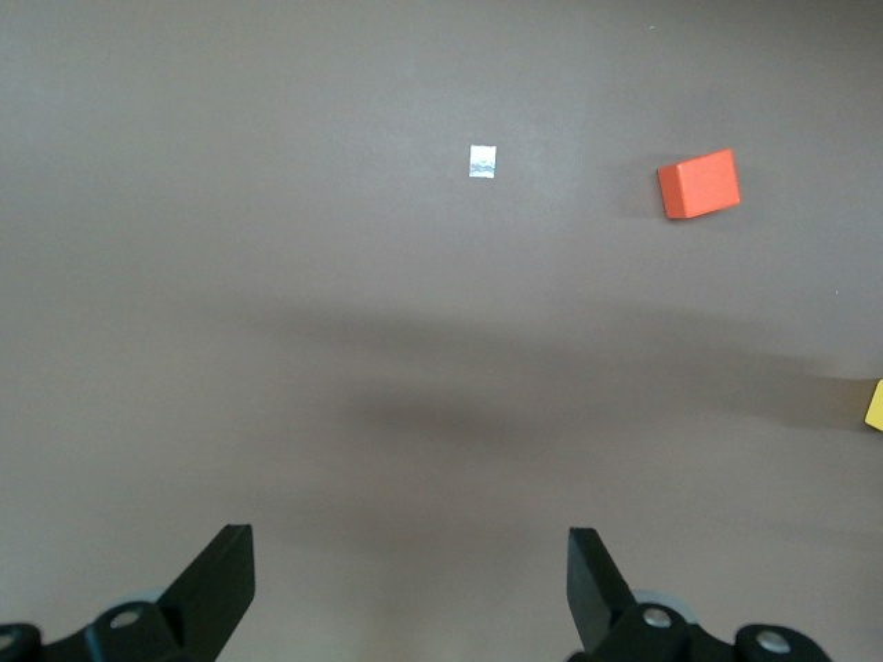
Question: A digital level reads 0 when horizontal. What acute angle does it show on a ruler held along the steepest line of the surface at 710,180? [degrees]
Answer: ~2°

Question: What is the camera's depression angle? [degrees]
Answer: ~78°

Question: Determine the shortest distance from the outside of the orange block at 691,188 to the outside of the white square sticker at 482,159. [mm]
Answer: ~148 mm

